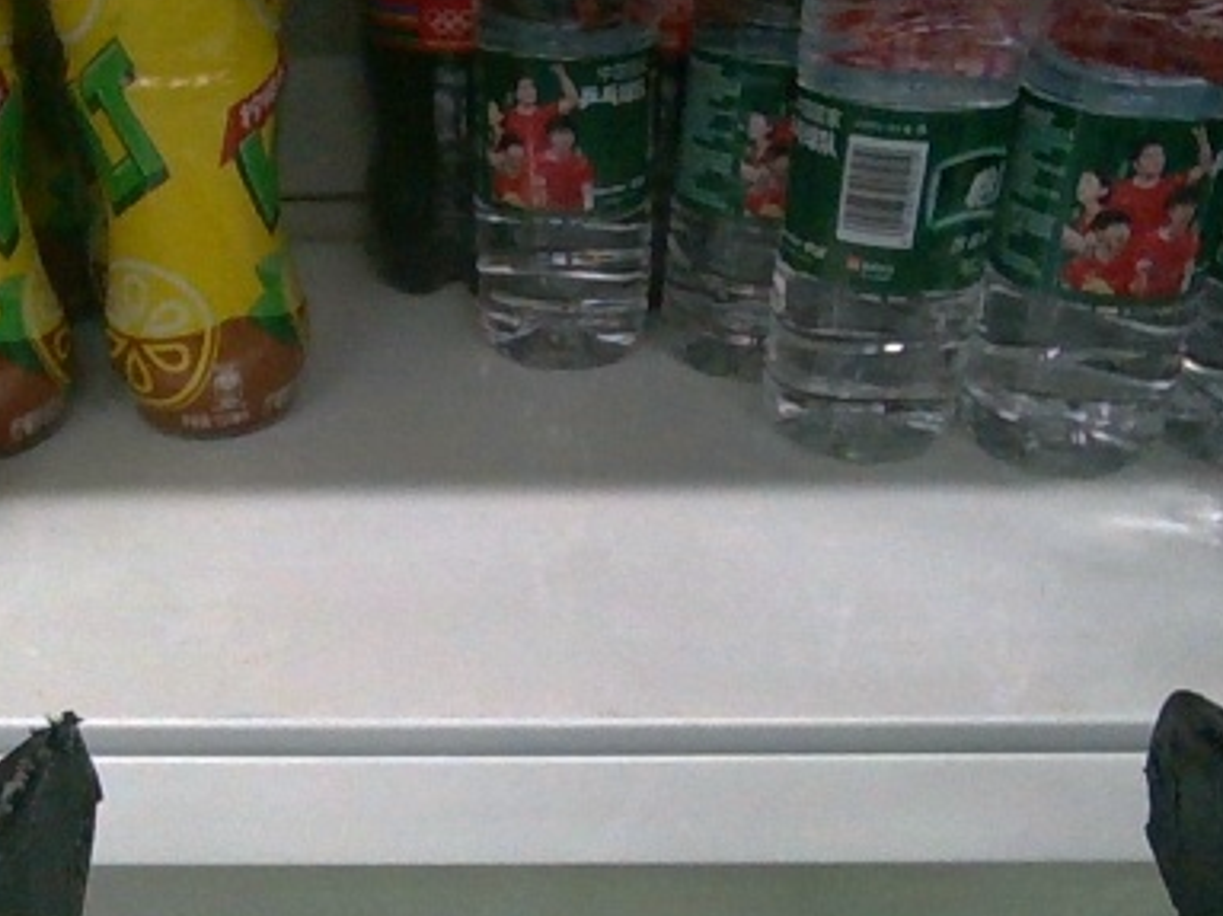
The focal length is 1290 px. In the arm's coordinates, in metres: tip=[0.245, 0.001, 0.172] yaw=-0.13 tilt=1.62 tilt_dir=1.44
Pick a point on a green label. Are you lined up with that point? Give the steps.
Green label: pixel (892, 189)
Spot straight below the gripper: below the picture
Offset right in the picture ≈ 0.106 m
Offset up in the picture ≈ 0.289 m
Picture right, in the arm's axes = (cos(yaw), sin(yaw)) = (cos(-0.13), sin(-0.13)) = (0.992, -0.130)
Picture up, in the arm's axes = (-sin(yaw), cos(yaw)) = (0.130, 0.992)
Move = offset right × picture right + offset up × picture up = 0.106 × (0.992, -0.130) + 0.289 × (0.130, 0.992) = (0.143, 0.273) m
New position = tip + move = (0.245, 0.001) + (0.143, 0.273) = (0.388, 0.274) m
Distance to move = √(0.143² + 0.273²) = 0.308 m
Lined up (within 0.02 m)? 0.308 ≥ 0.02, so no
